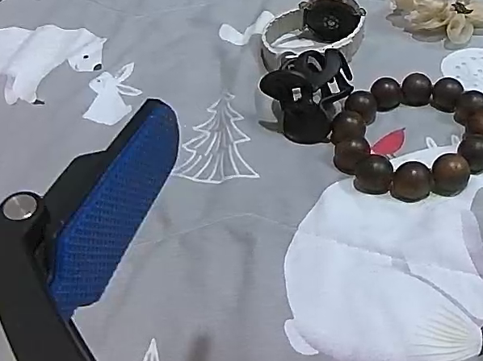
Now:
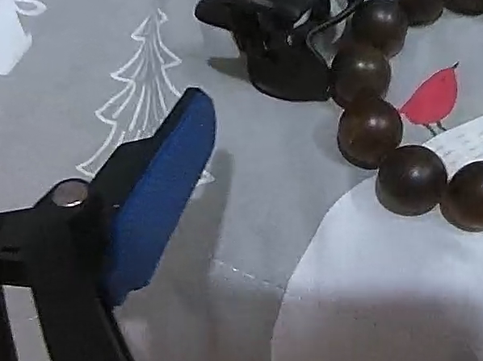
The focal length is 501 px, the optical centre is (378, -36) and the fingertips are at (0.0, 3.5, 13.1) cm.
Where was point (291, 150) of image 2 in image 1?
[303, 163]
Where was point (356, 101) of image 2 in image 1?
[344, 136]
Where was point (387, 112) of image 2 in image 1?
[362, 141]
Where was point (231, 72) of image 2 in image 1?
[271, 128]
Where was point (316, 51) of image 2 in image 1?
[323, 110]
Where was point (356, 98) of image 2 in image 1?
[345, 135]
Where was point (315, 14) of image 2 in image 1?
[324, 91]
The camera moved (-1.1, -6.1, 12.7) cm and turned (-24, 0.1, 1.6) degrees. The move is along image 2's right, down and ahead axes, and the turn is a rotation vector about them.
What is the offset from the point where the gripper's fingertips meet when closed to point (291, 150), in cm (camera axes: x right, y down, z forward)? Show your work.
In image 1: (303, 163)
Lens distortion: significant, but it mostly cancels in the depth
With the camera's turn undone = (303, 163) rotated by (24, -0.1, -1.6) degrees = (310, -55)
Shift in y = -55 - 150 = -205 px
Pixels from centre = -55 - (-36) = -19 px
Depth = (focal length · move down - pixels from centre · move ahead) / shift = (501 · (-6.1) - (-19) · 12.7) / (-205) = (-3056.1 - (-241.3)) / (-205) = -2814.8 / (-205) = 13.7 cm
Right of the camera ≈ -2.5 cm
Down from the camera ≈ 5.5 cm
From the fingertips = (right, down, depth) - fingertips = (-2.5, 5.5, 13.7) - (0.0, 3.5, 13.1) = (-2.5, 2.0, 0.6) cm
Is that point where the fingertips would close? no
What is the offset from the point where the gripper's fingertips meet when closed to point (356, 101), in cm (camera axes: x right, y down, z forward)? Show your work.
In image 1: (344, 136)
Lens distortion: small
With the camera's turn undone = (344, 136) rotated by (24, -0.1, -1.6) degrees = (347, -79)
Shift in y = -79 - 101 = -180 px
Pixels from centre = -79 - (-36) = -43 px
Depth = (focal length · move down - pixels from centre · move ahead) / shift = (501 · (-6.1) - (-43) · 12.7) / (-180) = (-3056.1 - (-546.1)) / (-180) = -2510 / (-180) = 13.9 cm
Right of the camera = (x - centre x) · depth / focal length = (356 - 378) · 13.9 / 501 = -0.6 cm
Down from the camera = (y - centre y) · depth / focal length = (101 - (-36)) · 13.9 / 501 = 3.8 cm
From the fingertips = (right, down, depth) - fingertips = (-0.6, 3.8, 13.9) - (0.0, 3.5, 13.1) = (-0.6, 0.3, 0.8) cm
Is that point where the fingertips would close? maybe
